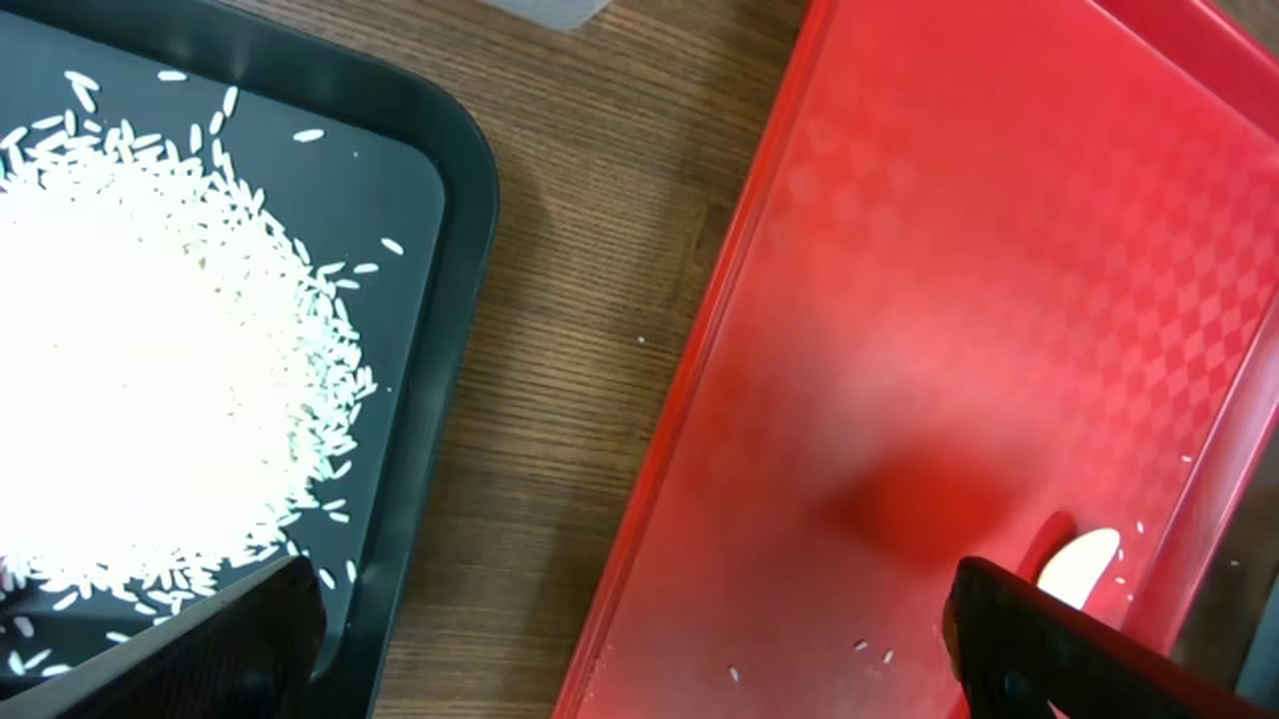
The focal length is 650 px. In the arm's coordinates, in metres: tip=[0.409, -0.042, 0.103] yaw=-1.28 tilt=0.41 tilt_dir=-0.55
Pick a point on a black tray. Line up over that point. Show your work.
Black tray: pixel (396, 172)
Spot straight below the gripper: (522, 404)
Gap right in the picture ~ -0.034 m
Gap up in the picture ~ 0.069 m
Picture right, in the arm's axes = (cos(yaw), sin(yaw)) = (cos(-1.28), sin(-1.28)) = (0.287, -0.958)
Picture up, in the arm's axes = (-sin(yaw), cos(yaw)) = (0.958, 0.287)
Move = gap right * picture right + gap up * picture up = -0.034 * (0.287, -0.958) + 0.069 * (0.958, 0.287) = (0.056, 0.052) m
New position = tip + move = (0.409, -0.042) + (0.056, 0.052) = (0.465, 0.010) m
Distance to move = sqrt(0.056**2 + 0.052**2) = 0.076 m
Lined up to begin with (within 0.02 m)? 0.076 >= 0.02, so no
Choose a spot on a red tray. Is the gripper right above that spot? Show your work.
Red tray: pixel (980, 376)
Spot straight below the gripper: (522, 404)
Gap right in the picture ~ 0.180 m
Gap up in the picture ~ 0.001 m
Picture right, in the arm's axes = (cos(yaw), sin(yaw)) = (cos(-1.28), sin(-1.28)) = (0.287, -0.958)
Picture up, in the arm's axes = (-sin(yaw), cos(yaw)) = (0.958, 0.287)
Move = gap right * picture right + gap up * picture up = 0.180 * (0.287, -0.958) + 0.001 * (0.958, 0.287) = (0.053, -0.172) m
New position = tip + move = (0.409, -0.042) + (0.053, -0.172) = (0.462, -0.214) m
Distance to move = sqrt(0.053**2 + (-0.172)**2) = 0.180 m
Lined up (within 0.02 m)? 0.180 >= 0.02, so no
